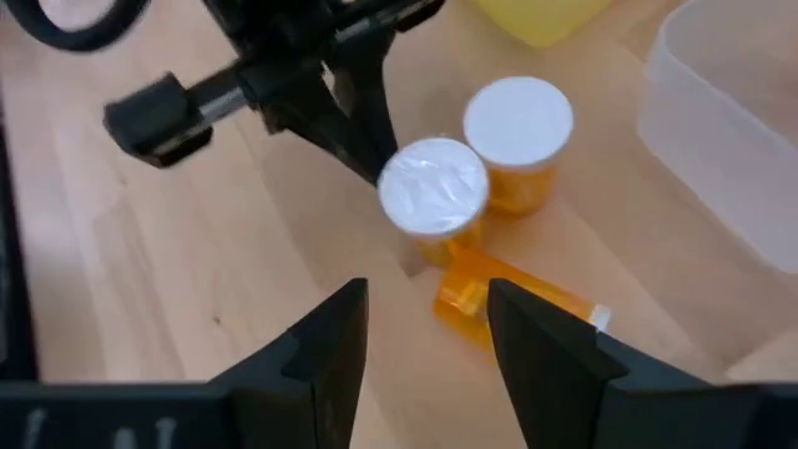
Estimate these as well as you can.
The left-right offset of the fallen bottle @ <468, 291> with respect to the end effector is 2.2 cm to the right.
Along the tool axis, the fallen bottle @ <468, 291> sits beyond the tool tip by 7.1 cm.
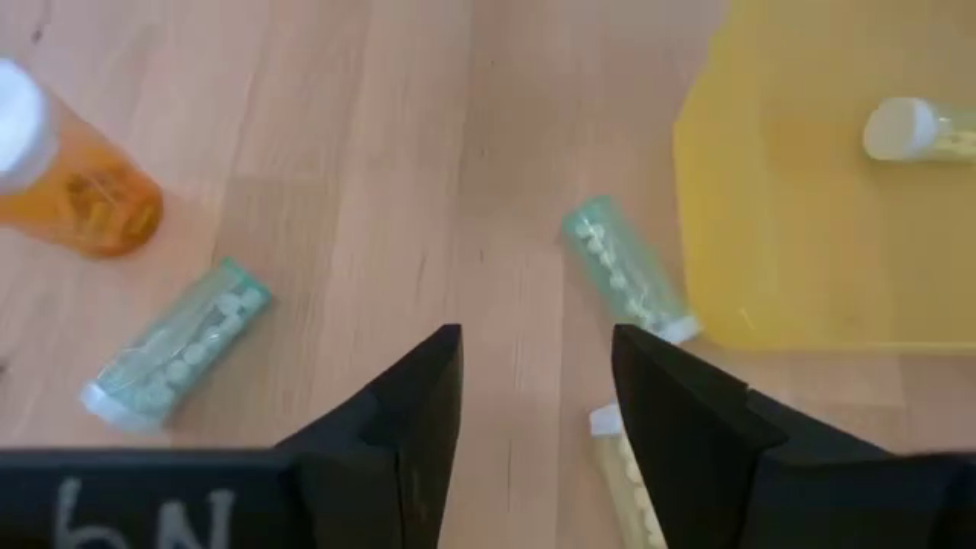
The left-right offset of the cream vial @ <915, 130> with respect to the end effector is 17.4 cm to the right.
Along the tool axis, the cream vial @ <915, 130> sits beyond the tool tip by 12.5 cm.
